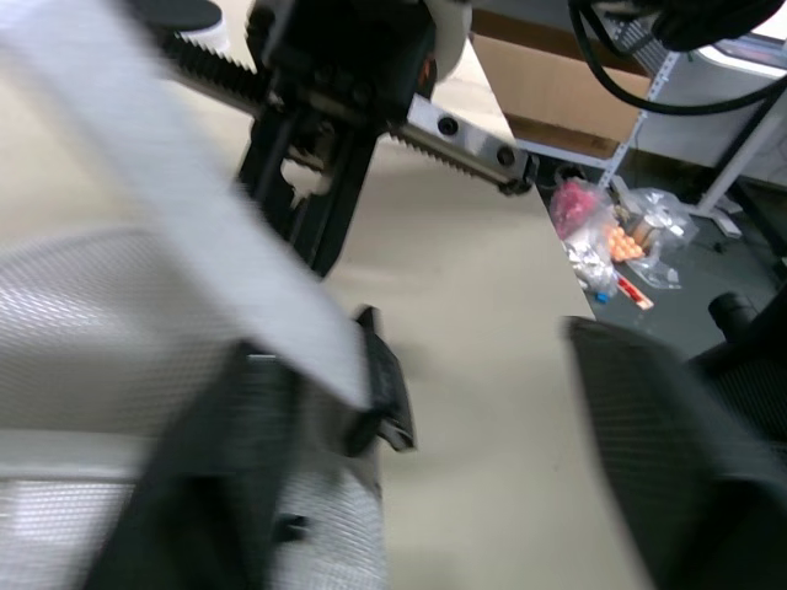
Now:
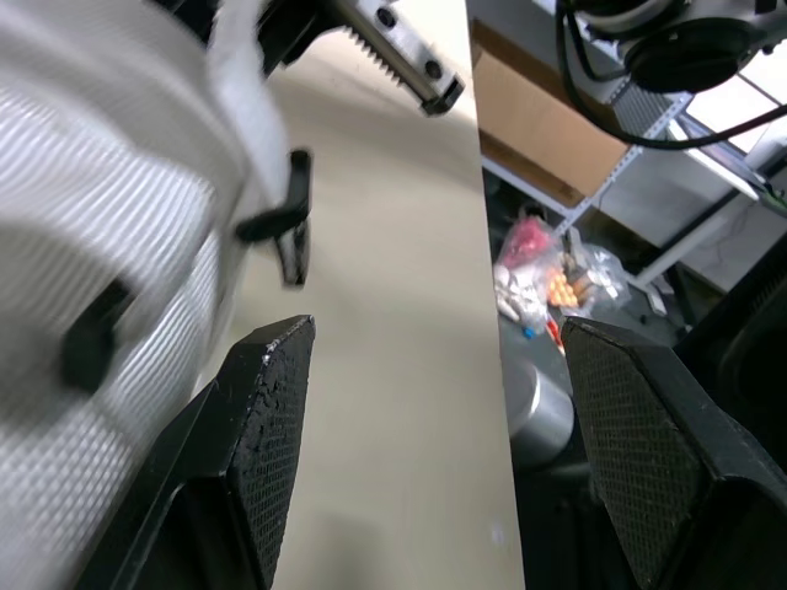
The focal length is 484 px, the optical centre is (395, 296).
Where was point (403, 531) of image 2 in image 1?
out of view
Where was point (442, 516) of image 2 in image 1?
out of view
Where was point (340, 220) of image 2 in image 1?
[423, 306]
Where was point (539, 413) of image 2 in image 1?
hidden
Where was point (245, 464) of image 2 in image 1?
on the gripper
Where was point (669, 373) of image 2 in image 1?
on the gripper
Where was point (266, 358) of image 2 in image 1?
on the gripper
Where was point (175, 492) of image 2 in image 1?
on the gripper
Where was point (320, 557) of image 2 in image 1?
out of view
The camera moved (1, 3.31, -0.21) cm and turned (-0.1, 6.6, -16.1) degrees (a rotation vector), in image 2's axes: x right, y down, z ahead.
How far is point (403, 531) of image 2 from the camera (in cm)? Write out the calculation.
In image 1: out of view, so can't triangulate
Depth ≈ 12.2 cm
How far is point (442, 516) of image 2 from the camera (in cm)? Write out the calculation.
In image 1: out of view, so can't triangulate
Depth ≈ 13.0 cm
